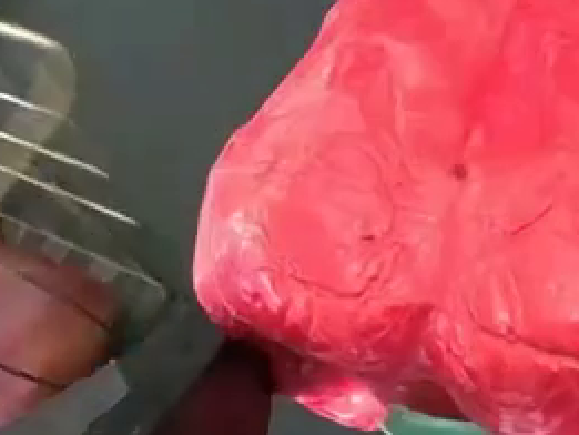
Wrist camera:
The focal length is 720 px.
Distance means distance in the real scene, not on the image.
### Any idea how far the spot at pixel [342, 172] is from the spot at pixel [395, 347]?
2.0 centimetres

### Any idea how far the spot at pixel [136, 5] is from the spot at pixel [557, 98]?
36.2 centimetres

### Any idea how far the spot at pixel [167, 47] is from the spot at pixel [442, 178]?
32.4 centimetres

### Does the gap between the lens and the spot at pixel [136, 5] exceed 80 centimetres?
no

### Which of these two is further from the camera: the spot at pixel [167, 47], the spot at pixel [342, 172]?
the spot at pixel [167, 47]

